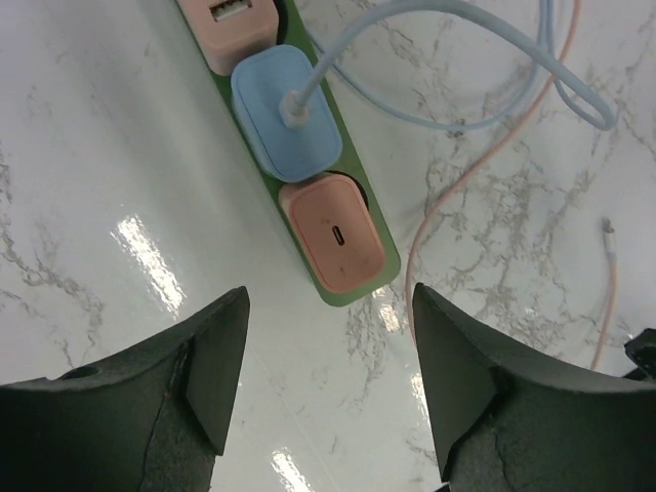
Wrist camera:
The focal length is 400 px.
- Would pushing the plug @ [233, 30] to the right, as seen from the camera, move it toward the green power strip @ [350, 164]?
= yes
- Does nudging the plug @ [233, 30] toward the left edge of the picture mean closing in on the green power strip @ [350, 164] sideways?
= no
- Suppose the wrist-camera picture is spun 180 degrees. Of the plug @ [233, 30] or the green power strip @ [350, 164], which ends up closer to the image's bottom?
= the plug
- Suppose the gripper picks items starting from the bottom of the frame and working up. Which of the plug @ [233, 30] or the green power strip @ [350, 164] does it pick first?
= the green power strip
